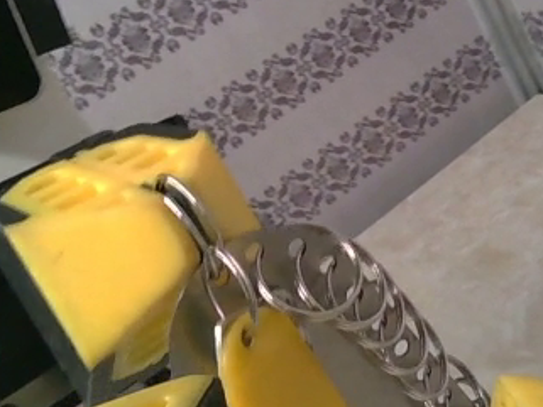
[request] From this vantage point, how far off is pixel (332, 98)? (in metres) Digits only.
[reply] 0.838
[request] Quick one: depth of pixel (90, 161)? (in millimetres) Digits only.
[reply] 175
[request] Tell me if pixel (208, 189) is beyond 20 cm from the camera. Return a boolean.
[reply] False
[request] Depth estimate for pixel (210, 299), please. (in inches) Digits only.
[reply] 5.4
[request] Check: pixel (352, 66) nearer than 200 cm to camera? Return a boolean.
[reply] True
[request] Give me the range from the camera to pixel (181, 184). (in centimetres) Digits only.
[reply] 13.6
